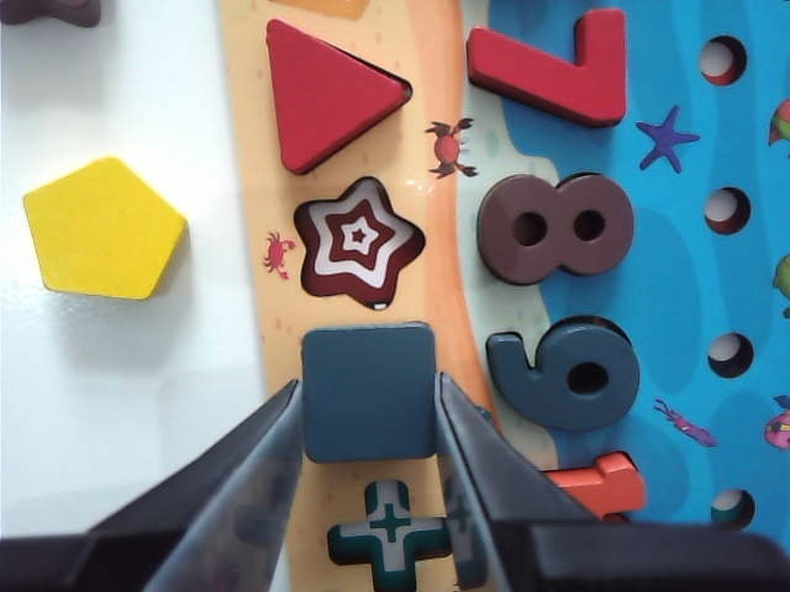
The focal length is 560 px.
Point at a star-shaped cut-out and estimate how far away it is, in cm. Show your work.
Pixel: (358, 241)
Opposite edges: (354, 181), (369, 307)
Size in the image = √((369 − 354)² + (307 − 181)²) = 127 px
Physical size ≈ 3.4 cm
Distance from the camera = focal length × physical size ÷ size in the image = 560 × 3.4 ÷ 127 = 15.0 cm
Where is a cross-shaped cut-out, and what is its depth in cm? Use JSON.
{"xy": [391, 528], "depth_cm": 15.8}
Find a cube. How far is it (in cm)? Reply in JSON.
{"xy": [368, 391], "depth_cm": 13.2}
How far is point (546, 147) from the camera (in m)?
0.145
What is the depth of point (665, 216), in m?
0.148
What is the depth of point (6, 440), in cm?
14.2
